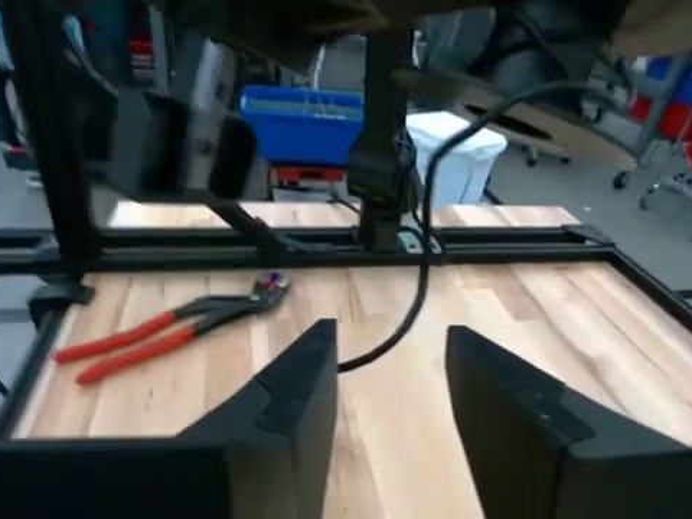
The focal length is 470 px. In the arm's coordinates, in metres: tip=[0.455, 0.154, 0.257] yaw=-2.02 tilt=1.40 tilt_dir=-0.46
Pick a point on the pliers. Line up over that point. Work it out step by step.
Pliers: at (222, 309)
Where the gripper would land: below the image
Offset right in the image ≈ -0.135 m
Offset up in the image ≈ 0.318 m
Image right, in the arm's axes = (cos(yaw), sin(yaw)) = (cos(-2.02), sin(-2.02)) = (-0.434, -0.901)
Image up, in the arm's axes = (-sin(yaw), cos(yaw)) = (0.901, -0.434)
Move = offset right · image right + offset up · image up = -0.135 · (-0.434, -0.901) + 0.318 · (0.901, -0.434) = (0.345, -0.016) m
New position = tip + move = (0.455, 0.154) + (0.345, -0.016) = (0.800, 0.138) m
Length of the move = √(0.345² + (-0.016)²) = 0.345 m
Lined up before moving (within 0.02 m)? 0.345 ≥ 0.02, so no
